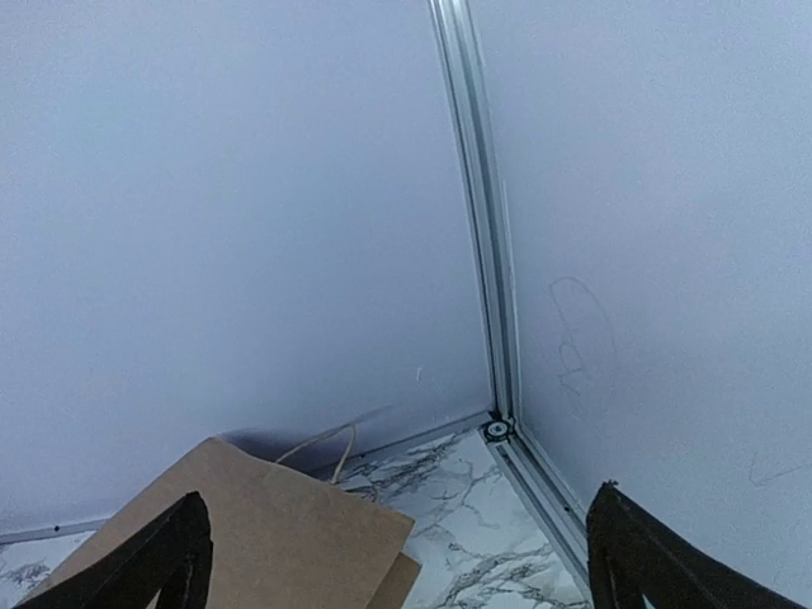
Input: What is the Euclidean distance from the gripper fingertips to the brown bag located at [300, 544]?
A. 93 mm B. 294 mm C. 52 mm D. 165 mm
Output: B
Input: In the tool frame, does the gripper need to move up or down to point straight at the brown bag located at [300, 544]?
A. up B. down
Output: B
